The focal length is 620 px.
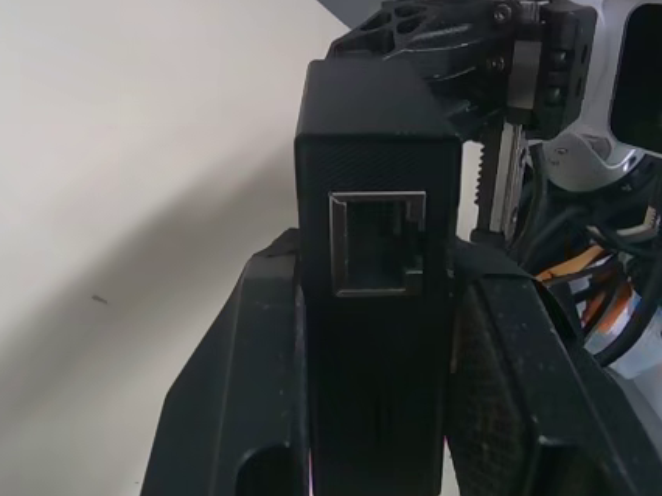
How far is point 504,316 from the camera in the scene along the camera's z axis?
7.1 cm

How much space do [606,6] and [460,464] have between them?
12.7 cm

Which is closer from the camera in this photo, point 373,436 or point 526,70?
point 373,436

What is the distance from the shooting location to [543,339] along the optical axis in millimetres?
68

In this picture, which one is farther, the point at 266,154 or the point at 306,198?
the point at 266,154

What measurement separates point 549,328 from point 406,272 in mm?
18

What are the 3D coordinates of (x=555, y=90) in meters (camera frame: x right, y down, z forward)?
(0.055, -0.039, 0.149)

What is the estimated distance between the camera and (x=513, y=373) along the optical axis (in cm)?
6.4

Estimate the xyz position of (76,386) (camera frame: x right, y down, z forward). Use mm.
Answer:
(-79, 43, 192)

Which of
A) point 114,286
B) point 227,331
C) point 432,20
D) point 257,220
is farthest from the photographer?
point 257,220

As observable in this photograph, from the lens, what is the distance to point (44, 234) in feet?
0.73

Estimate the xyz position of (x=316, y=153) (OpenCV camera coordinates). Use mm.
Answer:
(-2, -12, 74)

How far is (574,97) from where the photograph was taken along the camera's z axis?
0.15 m

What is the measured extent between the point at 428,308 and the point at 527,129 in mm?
99

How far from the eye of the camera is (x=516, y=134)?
175 mm

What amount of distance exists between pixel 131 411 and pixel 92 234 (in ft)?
0.24

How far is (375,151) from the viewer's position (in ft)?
0.24

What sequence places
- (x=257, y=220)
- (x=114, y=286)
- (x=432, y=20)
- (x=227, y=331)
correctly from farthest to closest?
(x=257, y=220) → (x=114, y=286) → (x=432, y=20) → (x=227, y=331)

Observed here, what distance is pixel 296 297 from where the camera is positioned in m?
0.08

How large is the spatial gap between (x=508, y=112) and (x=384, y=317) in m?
0.10

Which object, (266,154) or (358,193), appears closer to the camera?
(358,193)

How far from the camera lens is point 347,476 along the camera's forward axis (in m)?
0.09

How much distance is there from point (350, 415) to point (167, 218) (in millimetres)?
201
